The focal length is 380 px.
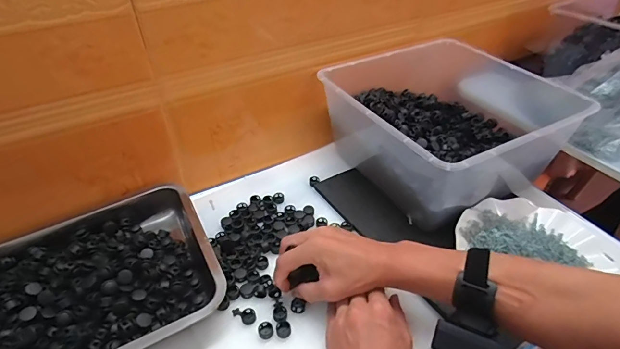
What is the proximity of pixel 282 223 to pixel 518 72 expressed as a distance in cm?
45.8

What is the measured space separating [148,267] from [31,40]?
29.1 centimetres

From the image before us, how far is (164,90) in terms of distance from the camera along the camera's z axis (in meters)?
0.520

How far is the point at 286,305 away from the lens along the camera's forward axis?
45.9 centimetres

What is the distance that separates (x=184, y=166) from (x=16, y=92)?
22.9 centimetres

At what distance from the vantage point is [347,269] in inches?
16.30

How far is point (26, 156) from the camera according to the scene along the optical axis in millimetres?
493

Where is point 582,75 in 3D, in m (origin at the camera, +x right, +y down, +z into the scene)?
(0.467, -0.170, 0.658)

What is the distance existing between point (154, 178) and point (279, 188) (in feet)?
0.634

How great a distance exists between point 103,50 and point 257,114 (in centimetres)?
23.2

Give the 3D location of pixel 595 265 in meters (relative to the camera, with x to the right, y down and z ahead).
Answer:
(0.356, 0.113, 0.480)

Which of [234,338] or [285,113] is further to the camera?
[285,113]

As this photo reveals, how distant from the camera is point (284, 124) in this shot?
0.656 m

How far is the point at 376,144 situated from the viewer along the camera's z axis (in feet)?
1.816

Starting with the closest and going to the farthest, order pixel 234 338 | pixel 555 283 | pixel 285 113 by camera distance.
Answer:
pixel 555 283 < pixel 234 338 < pixel 285 113

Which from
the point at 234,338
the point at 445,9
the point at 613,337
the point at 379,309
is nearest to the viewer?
the point at 613,337

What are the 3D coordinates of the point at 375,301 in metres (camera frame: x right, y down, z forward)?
(0.069, 0.133, 0.405)

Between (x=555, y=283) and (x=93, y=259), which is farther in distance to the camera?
(x=93, y=259)

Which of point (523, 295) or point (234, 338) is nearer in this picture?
point (523, 295)

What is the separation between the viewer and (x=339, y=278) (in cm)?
41.5

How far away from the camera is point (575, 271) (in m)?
0.329

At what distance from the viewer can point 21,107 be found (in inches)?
18.00

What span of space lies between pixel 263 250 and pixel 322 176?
0.184 metres
